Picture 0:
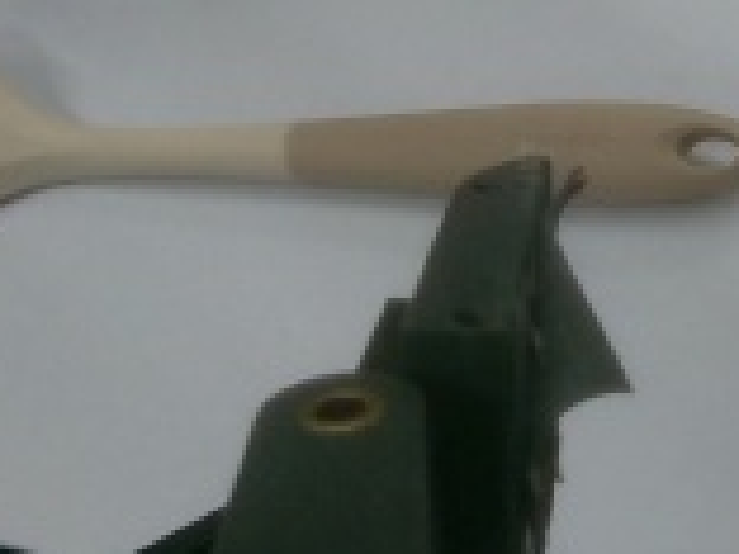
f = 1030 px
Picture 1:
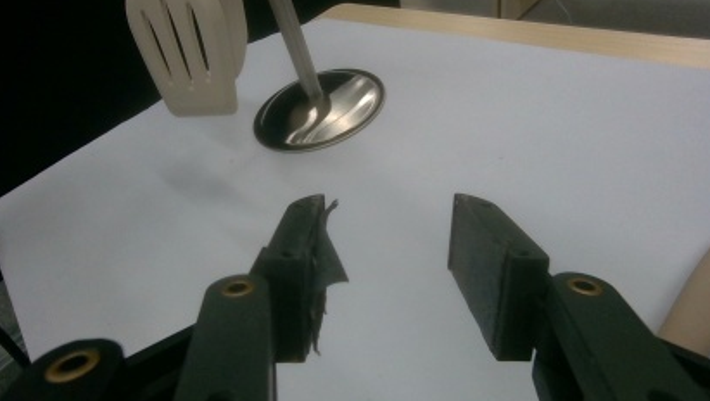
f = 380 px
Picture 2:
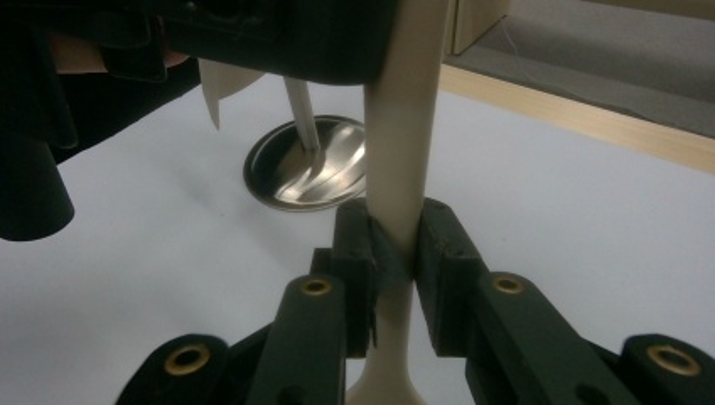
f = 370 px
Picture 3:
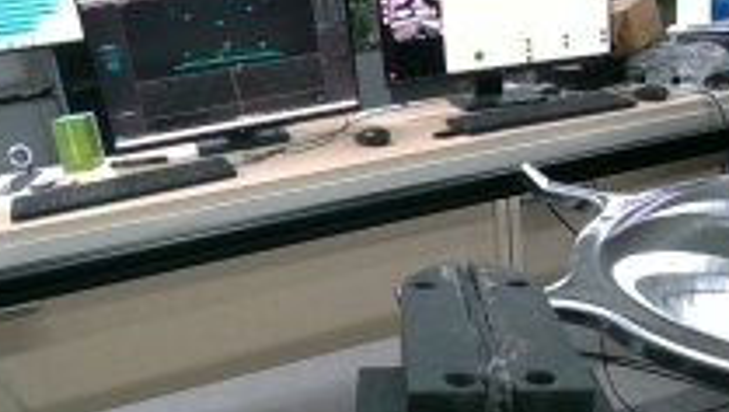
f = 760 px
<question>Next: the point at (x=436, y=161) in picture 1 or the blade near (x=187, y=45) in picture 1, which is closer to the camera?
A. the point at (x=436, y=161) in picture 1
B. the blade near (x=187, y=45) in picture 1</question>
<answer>B.</answer>
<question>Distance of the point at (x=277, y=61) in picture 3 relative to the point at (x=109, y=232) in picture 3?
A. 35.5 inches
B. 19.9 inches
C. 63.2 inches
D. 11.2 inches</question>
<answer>A.</answer>
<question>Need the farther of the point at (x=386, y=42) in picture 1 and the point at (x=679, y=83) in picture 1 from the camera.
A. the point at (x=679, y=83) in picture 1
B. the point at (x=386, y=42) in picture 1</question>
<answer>B.</answer>
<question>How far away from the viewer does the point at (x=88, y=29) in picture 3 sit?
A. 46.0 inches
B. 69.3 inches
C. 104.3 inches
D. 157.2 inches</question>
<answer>B.</answer>
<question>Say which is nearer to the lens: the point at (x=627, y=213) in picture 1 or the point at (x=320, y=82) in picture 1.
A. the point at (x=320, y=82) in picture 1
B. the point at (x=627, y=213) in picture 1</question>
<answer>B.</answer>
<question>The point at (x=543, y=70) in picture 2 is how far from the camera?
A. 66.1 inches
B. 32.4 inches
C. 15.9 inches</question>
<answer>A.</answer>
